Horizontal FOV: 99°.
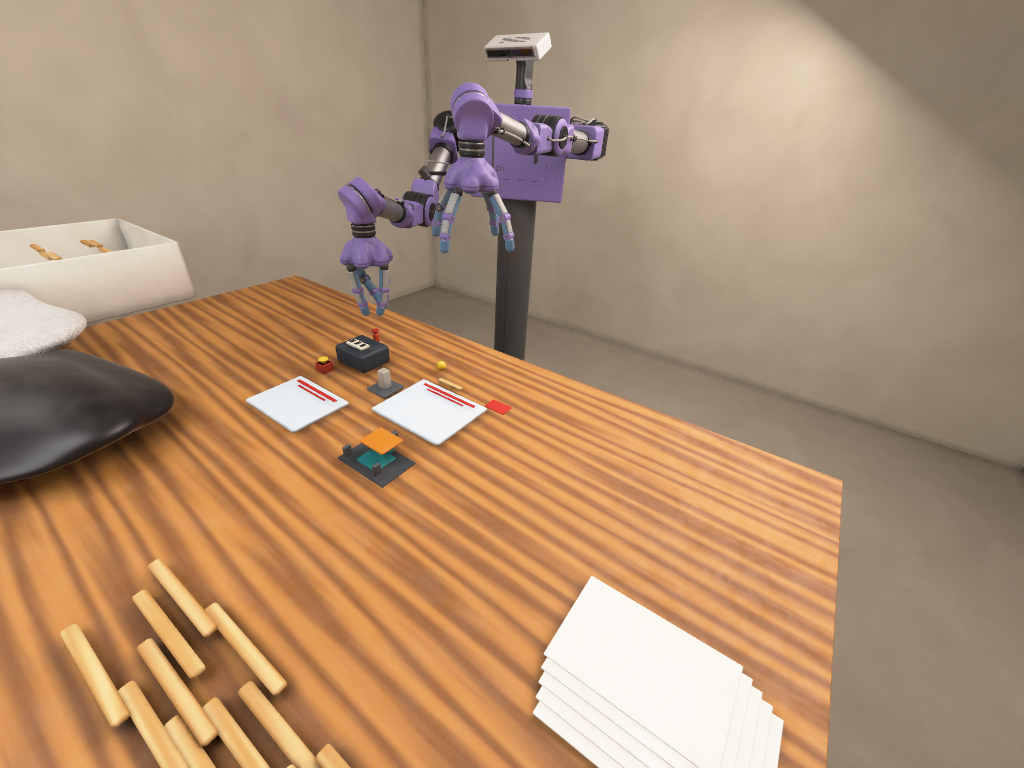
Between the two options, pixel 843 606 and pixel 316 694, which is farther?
pixel 843 606

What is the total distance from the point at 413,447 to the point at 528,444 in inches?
10.06

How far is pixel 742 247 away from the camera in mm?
2489

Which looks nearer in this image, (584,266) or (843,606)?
(843,606)

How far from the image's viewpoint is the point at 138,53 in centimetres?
195.7

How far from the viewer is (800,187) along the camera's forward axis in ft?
7.322

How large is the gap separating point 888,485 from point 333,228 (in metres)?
3.518

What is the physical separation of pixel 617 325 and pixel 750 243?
971 millimetres

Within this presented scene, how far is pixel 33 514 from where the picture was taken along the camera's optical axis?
756mm

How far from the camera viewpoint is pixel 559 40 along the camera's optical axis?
8.525 ft

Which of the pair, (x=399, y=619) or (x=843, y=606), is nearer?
(x=399, y=619)

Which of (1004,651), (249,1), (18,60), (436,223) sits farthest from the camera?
(249,1)

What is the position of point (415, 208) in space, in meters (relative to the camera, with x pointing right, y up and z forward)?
(-0.298, 0.542, 1.347)

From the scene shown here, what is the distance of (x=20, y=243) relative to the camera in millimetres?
1544

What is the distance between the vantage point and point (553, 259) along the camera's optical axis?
322.0cm

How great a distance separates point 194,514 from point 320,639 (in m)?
0.364

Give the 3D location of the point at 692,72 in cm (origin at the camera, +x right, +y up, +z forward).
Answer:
(95.0, 163.9, 229.5)

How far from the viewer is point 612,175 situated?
2738 millimetres

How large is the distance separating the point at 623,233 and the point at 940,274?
1.587 m

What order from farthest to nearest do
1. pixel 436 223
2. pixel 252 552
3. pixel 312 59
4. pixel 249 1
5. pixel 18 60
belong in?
pixel 312 59 > pixel 249 1 > pixel 18 60 > pixel 436 223 > pixel 252 552

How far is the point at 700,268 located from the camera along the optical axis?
104.86 inches

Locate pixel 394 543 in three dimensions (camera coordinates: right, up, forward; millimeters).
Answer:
(-201, -272, 744)

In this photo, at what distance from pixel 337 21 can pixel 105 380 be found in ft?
8.957
